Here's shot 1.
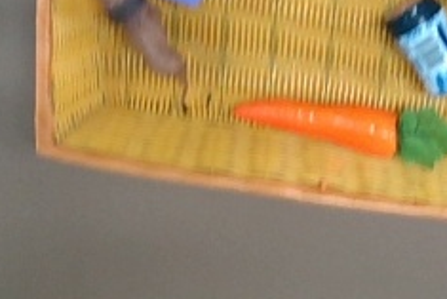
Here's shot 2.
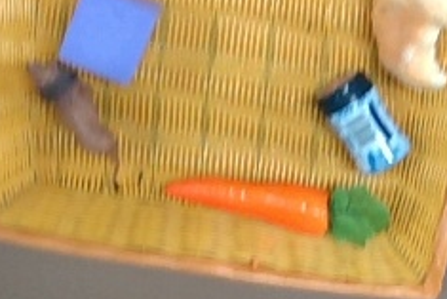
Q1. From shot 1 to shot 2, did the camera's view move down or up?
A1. up

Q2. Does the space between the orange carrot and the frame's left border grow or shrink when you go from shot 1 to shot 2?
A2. shrink

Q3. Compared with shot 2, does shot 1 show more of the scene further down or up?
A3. down

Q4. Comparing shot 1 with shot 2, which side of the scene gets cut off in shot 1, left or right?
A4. right

